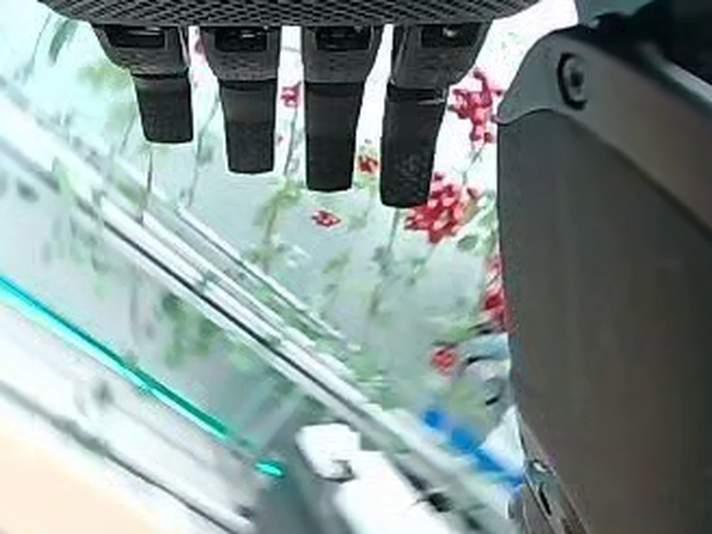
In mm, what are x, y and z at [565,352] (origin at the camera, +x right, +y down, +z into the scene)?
(29, 12, 99)

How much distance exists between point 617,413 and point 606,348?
0.56 inches

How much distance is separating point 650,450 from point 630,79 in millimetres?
61

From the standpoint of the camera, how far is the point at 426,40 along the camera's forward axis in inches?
4.23

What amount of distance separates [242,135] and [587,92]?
117 millimetres

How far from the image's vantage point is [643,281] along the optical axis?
3.18 inches

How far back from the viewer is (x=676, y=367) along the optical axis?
3.55 inches

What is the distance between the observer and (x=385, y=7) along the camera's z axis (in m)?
0.077

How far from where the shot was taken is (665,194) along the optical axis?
72 millimetres

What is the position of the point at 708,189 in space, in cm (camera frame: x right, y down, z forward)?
(3.5, -0.8, 7.1)

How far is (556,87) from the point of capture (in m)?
0.080

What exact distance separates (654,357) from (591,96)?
0.113 ft

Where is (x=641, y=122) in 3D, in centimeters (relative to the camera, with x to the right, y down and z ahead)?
(2.9, -1.5, 7.1)

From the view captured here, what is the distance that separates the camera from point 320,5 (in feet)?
0.247

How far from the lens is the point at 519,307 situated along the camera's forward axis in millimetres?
107

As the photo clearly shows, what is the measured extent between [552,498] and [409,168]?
0.089 meters

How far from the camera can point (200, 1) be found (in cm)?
7.8
